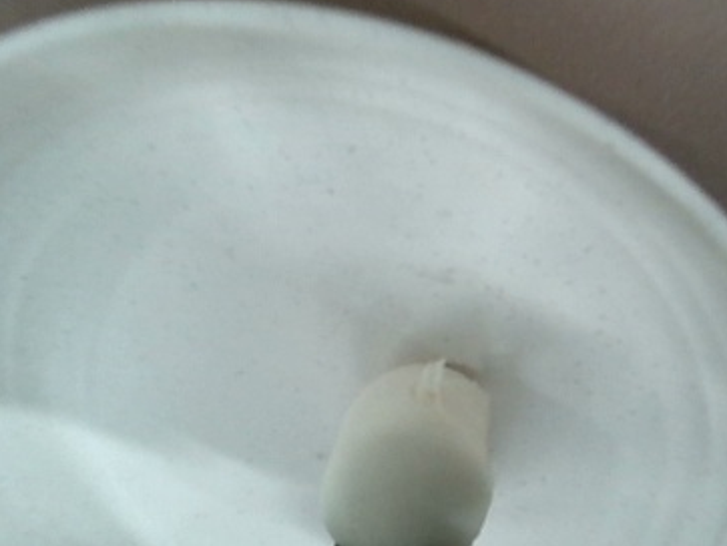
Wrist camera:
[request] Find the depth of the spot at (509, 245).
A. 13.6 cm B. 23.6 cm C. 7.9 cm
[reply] A
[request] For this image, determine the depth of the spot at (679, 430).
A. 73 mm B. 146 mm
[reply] B
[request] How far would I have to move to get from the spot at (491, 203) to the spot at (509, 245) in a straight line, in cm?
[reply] 0.9 cm
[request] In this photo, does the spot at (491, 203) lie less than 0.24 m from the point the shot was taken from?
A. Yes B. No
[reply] A
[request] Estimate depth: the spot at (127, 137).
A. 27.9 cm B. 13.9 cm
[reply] B
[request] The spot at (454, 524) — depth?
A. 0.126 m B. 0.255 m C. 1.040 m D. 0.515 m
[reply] A
